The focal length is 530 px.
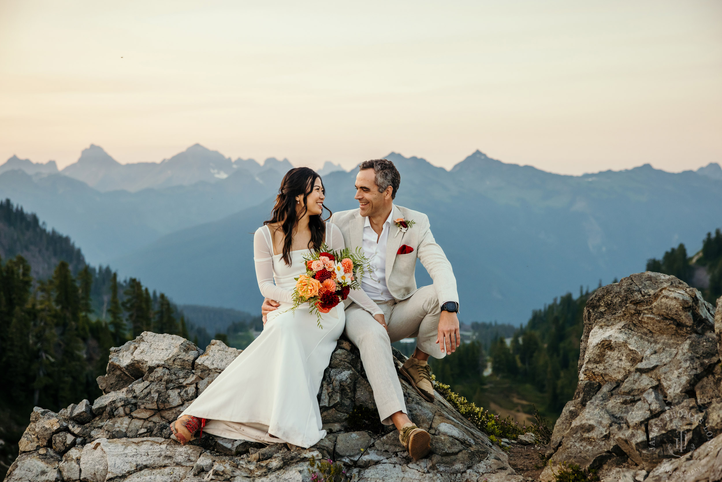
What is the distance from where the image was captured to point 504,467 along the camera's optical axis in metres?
7.31

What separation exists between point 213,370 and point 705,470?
675cm

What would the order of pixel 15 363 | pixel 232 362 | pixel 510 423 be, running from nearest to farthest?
pixel 232 362 < pixel 510 423 < pixel 15 363

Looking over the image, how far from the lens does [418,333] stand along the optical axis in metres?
8.34

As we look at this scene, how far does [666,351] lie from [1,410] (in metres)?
89.8

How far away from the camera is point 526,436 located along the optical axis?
9500mm

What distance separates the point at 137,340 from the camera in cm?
930

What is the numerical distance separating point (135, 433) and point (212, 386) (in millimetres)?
1649

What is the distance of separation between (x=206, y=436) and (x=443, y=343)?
3.61m

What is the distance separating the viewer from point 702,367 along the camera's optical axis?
638 cm

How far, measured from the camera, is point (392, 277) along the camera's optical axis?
8367 mm

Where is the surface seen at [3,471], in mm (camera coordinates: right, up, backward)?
(-40471, -26056, -59969)

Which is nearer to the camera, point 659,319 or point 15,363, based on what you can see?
point 659,319

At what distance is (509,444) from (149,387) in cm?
600

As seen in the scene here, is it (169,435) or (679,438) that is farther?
(169,435)

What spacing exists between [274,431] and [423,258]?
10.9 ft

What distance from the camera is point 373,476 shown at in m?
6.96

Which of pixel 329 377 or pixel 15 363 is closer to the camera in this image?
pixel 329 377

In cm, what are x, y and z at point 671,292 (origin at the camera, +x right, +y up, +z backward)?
(406, -67, -693)

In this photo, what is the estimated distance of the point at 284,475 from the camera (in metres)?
6.66

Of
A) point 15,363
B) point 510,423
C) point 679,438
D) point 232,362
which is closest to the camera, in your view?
point 679,438

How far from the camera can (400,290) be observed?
8406mm

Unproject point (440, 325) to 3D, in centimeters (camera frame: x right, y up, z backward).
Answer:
(110, -116, -730)
